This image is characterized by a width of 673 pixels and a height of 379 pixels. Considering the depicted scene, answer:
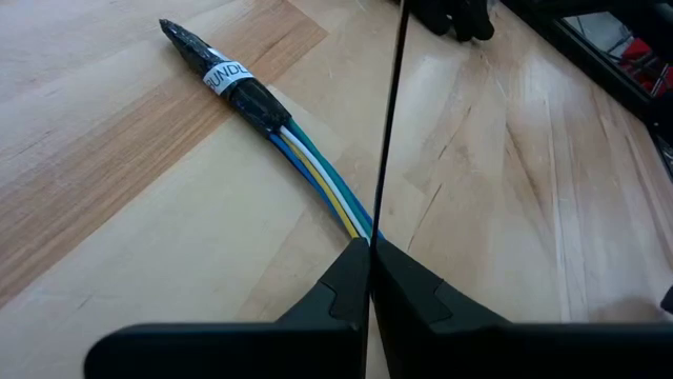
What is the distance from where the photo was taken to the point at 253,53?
184 mm

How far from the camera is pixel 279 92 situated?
18.0 centimetres

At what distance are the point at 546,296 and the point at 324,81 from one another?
0.611ft

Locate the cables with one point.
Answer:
(317, 178)

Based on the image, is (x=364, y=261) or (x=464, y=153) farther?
(x=464, y=153)

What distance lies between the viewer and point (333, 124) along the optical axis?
0.615 ft

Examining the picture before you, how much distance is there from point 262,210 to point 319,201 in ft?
0.091

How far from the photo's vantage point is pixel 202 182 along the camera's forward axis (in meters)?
0.135

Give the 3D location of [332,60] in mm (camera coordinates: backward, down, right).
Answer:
(-215, -84, -4)

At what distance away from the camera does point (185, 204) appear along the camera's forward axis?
0.419 feet

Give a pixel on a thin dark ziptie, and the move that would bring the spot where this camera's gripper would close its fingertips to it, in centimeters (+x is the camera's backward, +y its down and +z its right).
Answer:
[389,116], offset (-10.5, -6.7, 2.1)

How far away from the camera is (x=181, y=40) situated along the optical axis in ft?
0.499

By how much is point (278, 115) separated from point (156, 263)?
3.08 inches

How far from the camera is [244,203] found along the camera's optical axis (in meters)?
0.140

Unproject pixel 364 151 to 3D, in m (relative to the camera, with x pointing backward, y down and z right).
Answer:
(-0.189, -0.023, 0.014)

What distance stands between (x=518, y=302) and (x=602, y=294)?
92 mm

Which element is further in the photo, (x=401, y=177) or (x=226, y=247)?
(x=401, y=177)

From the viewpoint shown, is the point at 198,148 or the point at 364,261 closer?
the point at 364,261

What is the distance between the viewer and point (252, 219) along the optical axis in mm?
138
